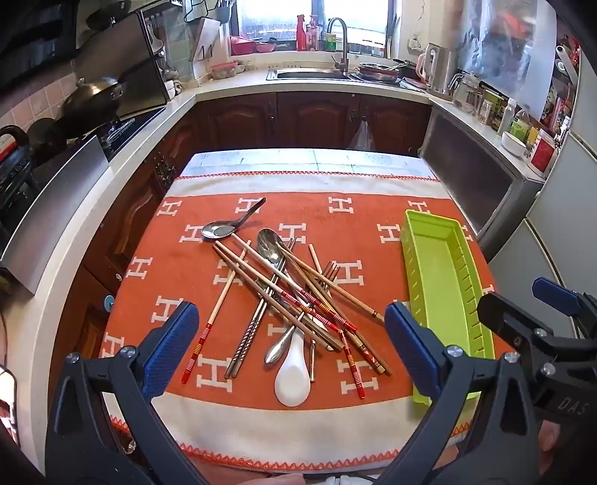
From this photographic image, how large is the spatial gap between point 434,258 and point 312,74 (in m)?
1.088

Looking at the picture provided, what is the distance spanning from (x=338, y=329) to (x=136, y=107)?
1.086 metres

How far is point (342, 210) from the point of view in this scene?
42.0 centimetres

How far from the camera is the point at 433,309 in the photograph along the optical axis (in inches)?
11.05

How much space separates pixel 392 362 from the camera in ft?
0.786

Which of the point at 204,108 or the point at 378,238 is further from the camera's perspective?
the point at 204,108

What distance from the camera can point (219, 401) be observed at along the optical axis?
0.211m

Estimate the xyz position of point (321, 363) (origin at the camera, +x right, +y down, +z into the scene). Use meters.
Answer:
(0.036, 0.156, 0.246)

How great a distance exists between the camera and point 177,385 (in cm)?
21.9

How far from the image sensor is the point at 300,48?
108.7cm

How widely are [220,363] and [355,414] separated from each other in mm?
175

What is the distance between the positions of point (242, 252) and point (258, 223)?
0.069 meters

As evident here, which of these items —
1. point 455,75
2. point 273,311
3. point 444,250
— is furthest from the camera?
point 455,75

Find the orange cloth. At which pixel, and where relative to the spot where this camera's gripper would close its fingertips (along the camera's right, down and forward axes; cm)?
(335, 223), offset (7.7, -5.6, 26.9)

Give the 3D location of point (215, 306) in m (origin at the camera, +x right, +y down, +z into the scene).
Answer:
(-0.105, 0.097, 0.293)

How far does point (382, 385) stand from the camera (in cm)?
22.1

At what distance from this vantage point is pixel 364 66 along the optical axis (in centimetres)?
93.2

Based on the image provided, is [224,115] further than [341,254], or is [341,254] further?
[224,115]
